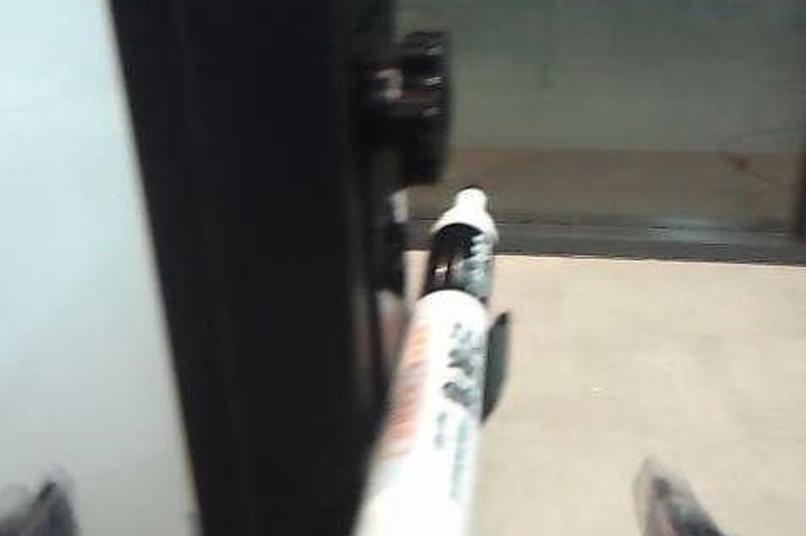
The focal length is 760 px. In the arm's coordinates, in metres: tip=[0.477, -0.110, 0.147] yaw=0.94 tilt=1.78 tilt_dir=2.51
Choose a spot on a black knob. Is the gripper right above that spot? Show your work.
Black knob: pixel (411, 105)
Spot straight below the gripper: (359, 534)
Offset right in the picture: about 0.007 m
Offset up in the picture: about 0.021 m
Picture right, in the arm's axes = (cos(yaw), sin(yaw)) = (cos(0.94), sin(0.94)) = (0.590, 0.808)
Picture up, in the arm's axes = (-sin(yaw), cos(yaw)) = (-0.808, 0.590)
Move = offset right * picture right + offset up * picture up = 0.007 * (0.590, 0.808) + 0.021 * (-0.808, 0.590) = (-0.013, 0.018) m
New position = tip + move = (0.477, -0.110) + (-0.013, 0.018) = (0.464, -0.092) m
Length of the move = sqrt((-0.013)^2 + 0.018^2) = 0.022 m
Lined up (within 0.02 m)? 0.022 >= 0.02, so no
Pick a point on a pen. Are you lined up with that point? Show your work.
Pen: pixel (436, 419)
Spot straight below the gripper: (359, 534)
Offset right in the picture: about 0.010 m
Offset up in the picture: about 0.018 m
Picture right, in the arm's axes = (cos(yaw), sin(yaw)) = (cos(0.94), sin(0.94)) = (0.590, 0.808)
Picture up, in the arm's axes = (-sin(yaw), cos(yaw)) = (-0.808, 0.590)
Move = offset right * picture right + offset up * picture up = 0.010 * (0.590, 0.808) + 0.018 * (-0.808, 0.590) = (-0.009, 0.019) m
New position = tip + move = (0.477, -0.110) + (-0.009, 0.019) = (0.468, -0.091) m
Length of the move = sqrt((-0.009)^2 + 0.019^2) = 0.021 m
Lined up (within 0.02 m)? 0.021 >= 0.02, so no
